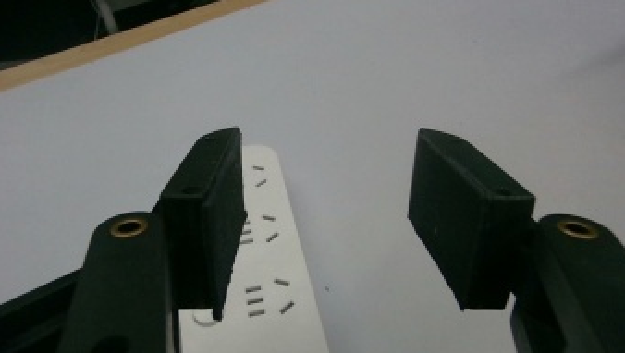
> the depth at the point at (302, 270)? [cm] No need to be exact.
21 cm
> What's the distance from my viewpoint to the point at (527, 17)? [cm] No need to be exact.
46 cm
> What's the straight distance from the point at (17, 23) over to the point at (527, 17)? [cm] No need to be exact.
186 cm
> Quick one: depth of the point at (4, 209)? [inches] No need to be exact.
11 in
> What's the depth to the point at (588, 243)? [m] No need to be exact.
0.07 m
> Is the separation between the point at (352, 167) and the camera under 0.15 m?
No
